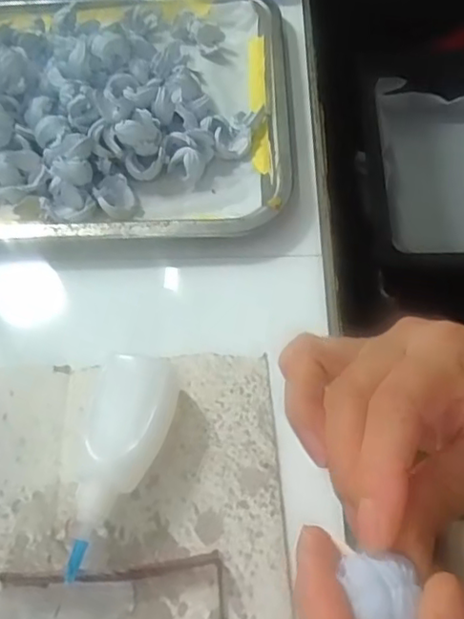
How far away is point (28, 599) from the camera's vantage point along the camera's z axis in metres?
0.293

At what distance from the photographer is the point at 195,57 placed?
47.2 cm

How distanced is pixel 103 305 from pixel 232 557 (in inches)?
6.84

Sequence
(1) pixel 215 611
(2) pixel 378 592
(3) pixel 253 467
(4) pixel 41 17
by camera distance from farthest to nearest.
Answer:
(4) pixel 41 17 → (3) pixel 253 467 → (1) pixel 215 611 → (2) pixel 378 592

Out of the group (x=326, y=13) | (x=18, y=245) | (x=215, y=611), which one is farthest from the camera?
(x=326, y=13)

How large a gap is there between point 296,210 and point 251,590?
0.213 m

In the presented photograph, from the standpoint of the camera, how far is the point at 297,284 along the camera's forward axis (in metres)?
0.396

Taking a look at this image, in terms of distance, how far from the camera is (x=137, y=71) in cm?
42.3

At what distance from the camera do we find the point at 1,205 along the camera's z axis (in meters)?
0.403

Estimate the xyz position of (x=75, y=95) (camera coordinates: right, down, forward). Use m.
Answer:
(-0.109, -0.149, 0.415)

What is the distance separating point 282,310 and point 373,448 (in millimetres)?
208

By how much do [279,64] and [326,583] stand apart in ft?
1.249

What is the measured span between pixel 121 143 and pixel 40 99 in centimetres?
6.8

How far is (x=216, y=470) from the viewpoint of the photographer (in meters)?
0.321

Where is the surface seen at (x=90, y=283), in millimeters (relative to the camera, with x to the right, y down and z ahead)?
(-90, -17, 393)

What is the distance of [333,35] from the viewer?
1157 mm

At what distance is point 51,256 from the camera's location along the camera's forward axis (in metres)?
0.388

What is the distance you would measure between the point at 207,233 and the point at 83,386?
4.60 inches

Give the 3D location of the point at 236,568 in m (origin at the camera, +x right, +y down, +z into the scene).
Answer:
(0.002, 0.118, 0.298)

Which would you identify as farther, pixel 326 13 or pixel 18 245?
pixel 326 13

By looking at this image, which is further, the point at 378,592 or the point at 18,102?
the point at 18,102

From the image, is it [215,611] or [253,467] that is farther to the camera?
[253,467]

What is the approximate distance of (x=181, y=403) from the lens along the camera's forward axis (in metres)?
0.340
